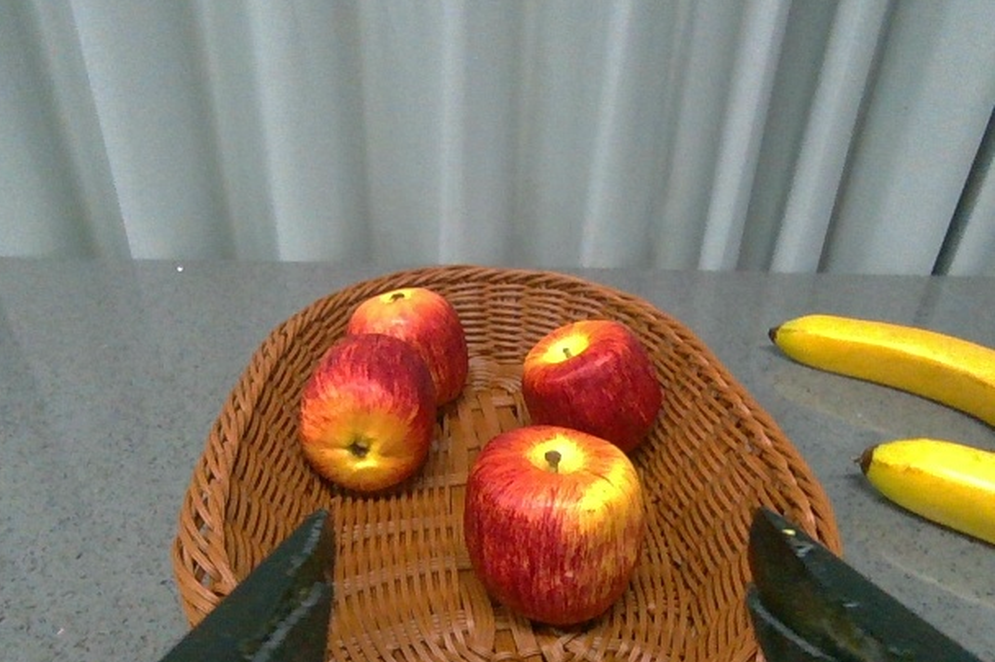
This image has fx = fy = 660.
The side offset from the fingertips to the banana @ <935, 365> works out to 0.295 m to the right.
The camera's distance to the banana @ <935, 365> comes out to 0.423 m.
